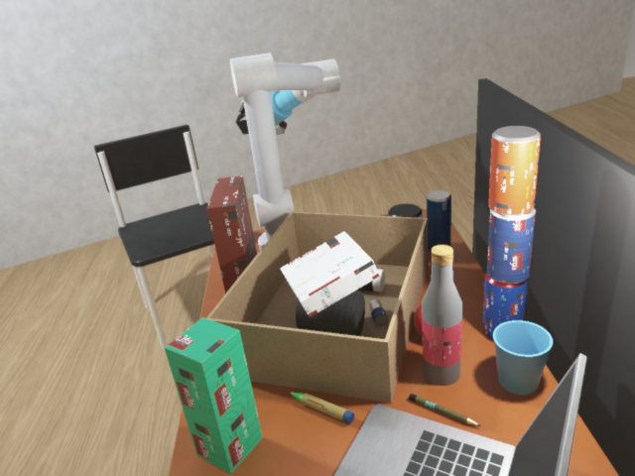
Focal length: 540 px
How much farther the battery at 377,312 is than the spot at pixel 447,416 from the camera: 20 cm.
How much farther the spot at pixel 239,250 is than the can at 510,247 from the camera: 26 cm.
How much farther the spot at pixel 255,84 is than the spot at pixel 509,276 from the camera: 22 cm.
How much farther the spot at pixel 206,228 is than the spot at pixel 265,374 from the camera: 150 cm.
The camera is separated from the spot at pixel 484,179 by 133 cm.
Measured point to point, the battery at 377,312 and the spot at pixel 509,276 are 25 cm apart.
